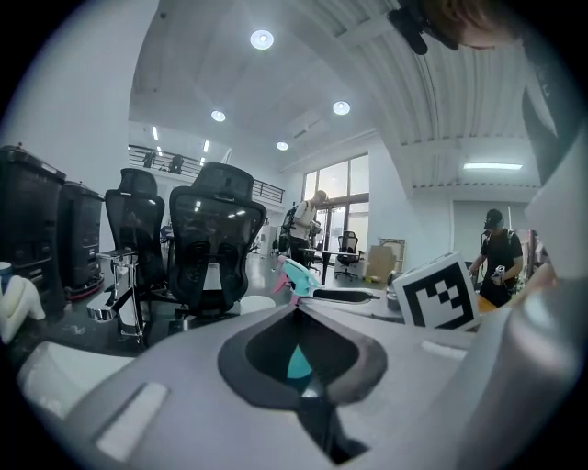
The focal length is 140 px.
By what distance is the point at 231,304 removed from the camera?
0.722m

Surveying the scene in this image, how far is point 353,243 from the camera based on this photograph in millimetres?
3330

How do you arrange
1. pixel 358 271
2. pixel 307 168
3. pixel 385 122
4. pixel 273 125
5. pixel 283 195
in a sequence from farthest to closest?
pixel 283 195 → pixel 307 168 → pixel 273 125 → pixel 358 271 → pixel 385 122

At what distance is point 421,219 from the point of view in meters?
2.862

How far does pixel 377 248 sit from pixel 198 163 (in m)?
6.977

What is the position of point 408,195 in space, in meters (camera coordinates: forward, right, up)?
(3.009, 2.994, 1.047)

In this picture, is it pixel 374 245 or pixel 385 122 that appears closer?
pixel 385 122

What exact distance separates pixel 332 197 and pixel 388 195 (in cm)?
215.0

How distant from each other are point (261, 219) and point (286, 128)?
545.3 centimetres

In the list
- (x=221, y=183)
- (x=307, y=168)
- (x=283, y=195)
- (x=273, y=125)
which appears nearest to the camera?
(x=221, y=183)

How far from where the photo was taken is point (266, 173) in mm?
6418

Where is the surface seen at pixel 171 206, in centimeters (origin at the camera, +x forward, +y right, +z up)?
(51.8, -58.3, 13.8)

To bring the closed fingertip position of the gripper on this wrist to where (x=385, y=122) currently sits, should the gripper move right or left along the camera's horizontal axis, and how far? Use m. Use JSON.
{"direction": "right", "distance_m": 1.087}

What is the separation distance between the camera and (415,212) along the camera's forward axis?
297.1 centimetres

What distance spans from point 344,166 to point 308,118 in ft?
7.278

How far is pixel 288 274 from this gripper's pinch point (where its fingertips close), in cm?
12.3

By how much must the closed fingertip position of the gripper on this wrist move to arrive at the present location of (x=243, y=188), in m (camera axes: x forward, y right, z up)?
(0.589, -0.284, 0.305)

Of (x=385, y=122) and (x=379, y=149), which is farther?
(x=379, y=149)

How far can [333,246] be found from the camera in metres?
5.105

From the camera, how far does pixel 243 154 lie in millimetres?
5502

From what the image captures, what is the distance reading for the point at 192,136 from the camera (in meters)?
4.035

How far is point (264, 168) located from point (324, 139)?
318.1cm

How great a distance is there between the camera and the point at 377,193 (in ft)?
12.445

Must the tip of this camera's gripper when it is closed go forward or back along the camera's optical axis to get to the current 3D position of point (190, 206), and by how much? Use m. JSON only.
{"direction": "forward", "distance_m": 0.454}

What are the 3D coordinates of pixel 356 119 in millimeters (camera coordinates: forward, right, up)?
(3266, 1827, 3496)

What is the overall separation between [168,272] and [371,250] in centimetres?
423.6

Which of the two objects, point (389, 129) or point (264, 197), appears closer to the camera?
point (389, 129)
